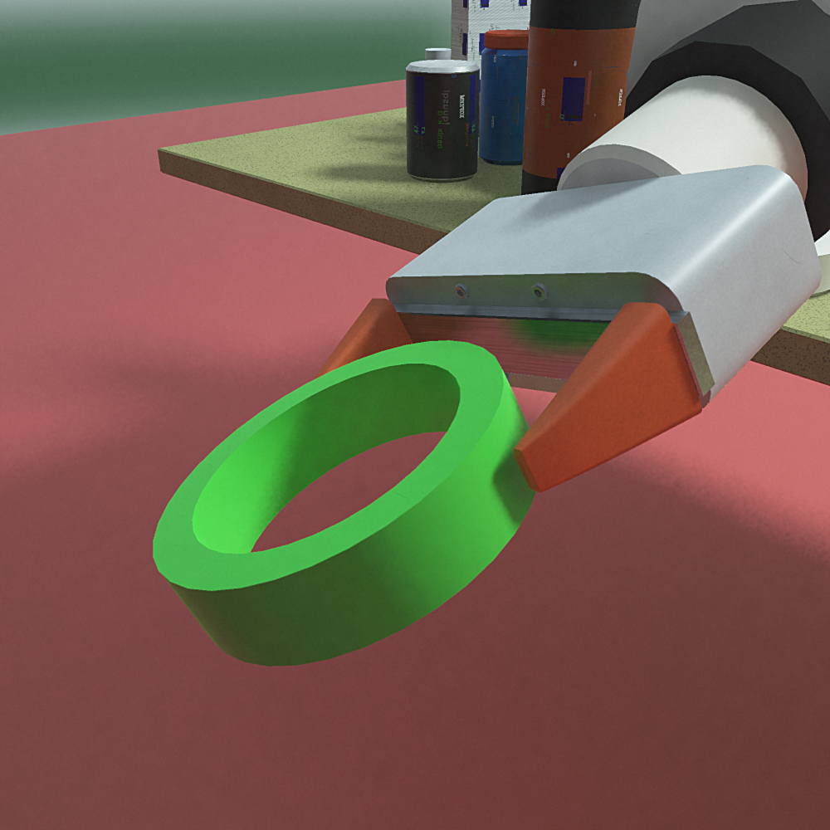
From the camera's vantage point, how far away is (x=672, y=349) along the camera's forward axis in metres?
0.197

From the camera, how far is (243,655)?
198 mm

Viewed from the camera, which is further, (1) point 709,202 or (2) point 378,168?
(2) point 378,168

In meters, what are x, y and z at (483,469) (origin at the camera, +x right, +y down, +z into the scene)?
(0.015, 0.012, 0.187)

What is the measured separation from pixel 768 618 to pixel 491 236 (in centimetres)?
118.6

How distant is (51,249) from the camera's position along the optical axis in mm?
2902

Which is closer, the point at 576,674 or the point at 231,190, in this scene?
the point at 231,190

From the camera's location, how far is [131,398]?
6.342 feet

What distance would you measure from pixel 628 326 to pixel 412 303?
4.18 inches

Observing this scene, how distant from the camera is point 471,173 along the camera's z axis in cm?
88.7

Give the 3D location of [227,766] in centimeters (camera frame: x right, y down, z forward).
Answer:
(-23.2, 43.3, 106.2)

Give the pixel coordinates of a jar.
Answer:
(503, 96)

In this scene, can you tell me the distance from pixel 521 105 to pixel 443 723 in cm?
76.0

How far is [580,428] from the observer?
0.626 ft

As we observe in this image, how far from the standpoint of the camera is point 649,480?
63.83 inches

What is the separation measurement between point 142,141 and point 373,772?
4.165m

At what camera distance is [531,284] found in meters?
0.234

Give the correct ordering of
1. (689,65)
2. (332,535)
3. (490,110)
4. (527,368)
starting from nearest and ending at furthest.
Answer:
(332,535) → (527,368) → (689,65) → (490,110)
